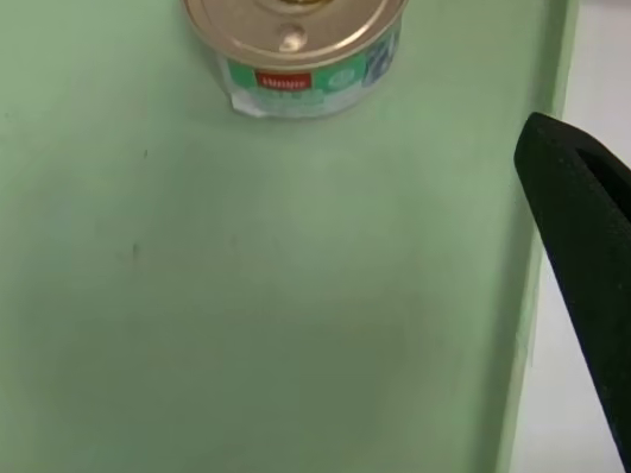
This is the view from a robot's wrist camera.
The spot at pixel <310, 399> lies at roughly 22 cm from the camera.
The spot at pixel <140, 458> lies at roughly 21 cm from the camera.
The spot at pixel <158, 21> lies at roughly 26 cm from the camera.
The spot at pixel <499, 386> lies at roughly 22 cm from the camera.
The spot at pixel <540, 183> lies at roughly 12 cm from the camera.
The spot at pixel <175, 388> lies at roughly 22 cm from the camera.
